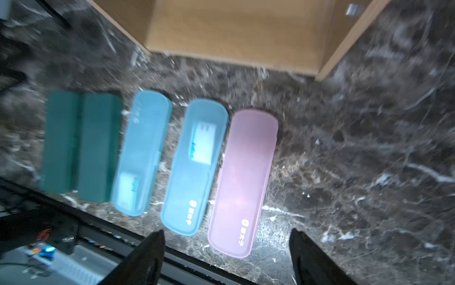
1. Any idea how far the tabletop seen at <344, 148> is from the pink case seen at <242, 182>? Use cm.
16.2cm
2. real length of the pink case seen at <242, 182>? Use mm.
225mm
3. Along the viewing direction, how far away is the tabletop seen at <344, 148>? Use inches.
9.4in
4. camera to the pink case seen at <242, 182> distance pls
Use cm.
26.9cm
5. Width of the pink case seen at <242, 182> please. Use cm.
8.2cm
